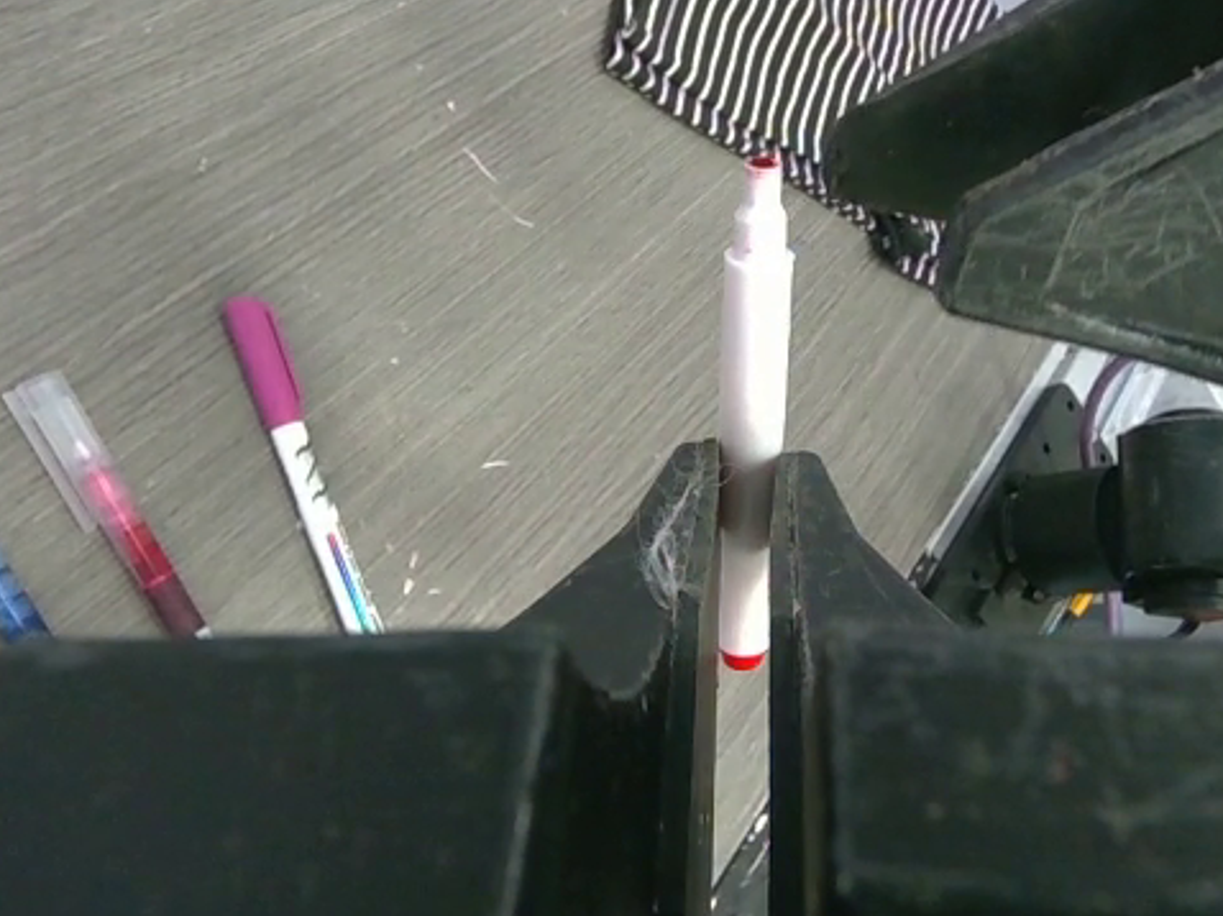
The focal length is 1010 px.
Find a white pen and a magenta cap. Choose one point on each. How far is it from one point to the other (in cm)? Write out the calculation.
White pen: at (758, 264), depth: about 10.6 cm
Magenta cap: at (252, 328), depth: about 30.6 cm
Offset in the image plane: about 15.3 cm
Depth offset = 30.6 - 10.6 = 20.0 cm
Straight-line distance = sqrt(offset in the image plane^2 + depth offset^2) = sqrt(15.3^2 + 20.0^2) = 25.2 cm
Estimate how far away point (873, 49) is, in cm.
54.0
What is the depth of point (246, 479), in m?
0.305
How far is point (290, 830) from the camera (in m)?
0.031
